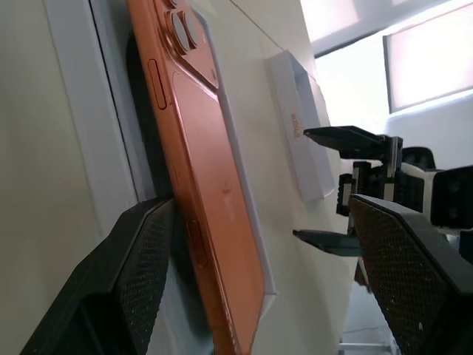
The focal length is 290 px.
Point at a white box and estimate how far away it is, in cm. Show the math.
Position in the image: (293, 81)
Opposite edges: (287, 51), (321, 198)
Apparent size = sqrt((321 - 287)^2 + (198 - 51)^2) = 151 px
Actual size ≈ 20.0 cm
Distance from the camera = focal length * actual size / apparent size = 290 * 20.0 / 151 = 38.4 cm
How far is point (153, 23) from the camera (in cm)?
10.3
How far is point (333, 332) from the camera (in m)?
0.360
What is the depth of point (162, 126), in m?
0.100
